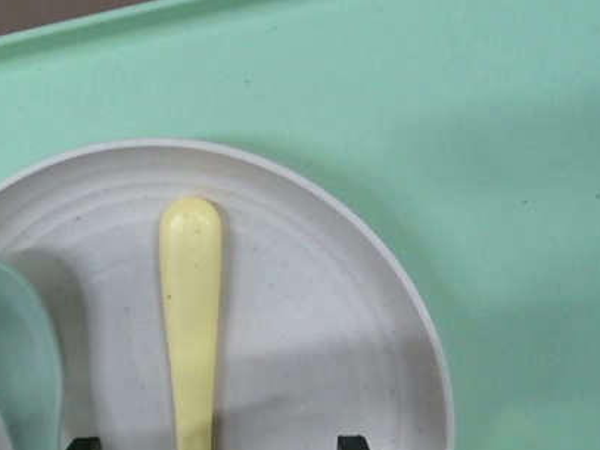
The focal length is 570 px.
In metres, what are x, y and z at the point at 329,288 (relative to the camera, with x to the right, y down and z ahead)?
(0.010, 0.023, 0.206)

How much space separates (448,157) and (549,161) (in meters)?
0.04

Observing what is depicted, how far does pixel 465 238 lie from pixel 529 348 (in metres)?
0.05

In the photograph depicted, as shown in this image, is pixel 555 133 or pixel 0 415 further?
pixel 555 133

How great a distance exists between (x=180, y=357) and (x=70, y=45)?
11.9 centimetres

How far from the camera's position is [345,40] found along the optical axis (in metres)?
0.21

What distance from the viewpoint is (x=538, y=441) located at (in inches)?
8.53

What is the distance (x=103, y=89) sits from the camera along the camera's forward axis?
0.20 meters

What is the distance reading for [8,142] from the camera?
0.669 ft

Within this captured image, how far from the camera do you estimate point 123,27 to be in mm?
200

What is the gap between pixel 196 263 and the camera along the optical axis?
7.71 inches

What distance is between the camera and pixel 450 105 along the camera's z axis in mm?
209

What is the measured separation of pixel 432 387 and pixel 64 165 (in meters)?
0.14

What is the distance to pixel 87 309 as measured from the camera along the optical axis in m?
0.20

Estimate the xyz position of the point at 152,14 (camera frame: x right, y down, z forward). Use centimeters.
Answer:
(-5.1, -7.3, 19.8)

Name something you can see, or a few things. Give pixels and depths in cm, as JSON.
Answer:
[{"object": "plate", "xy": [298, 338], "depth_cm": 20.9}, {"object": "spoon", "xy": [5, 338], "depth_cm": 19.0}, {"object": "fork", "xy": [190, 338], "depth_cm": 19.9}]
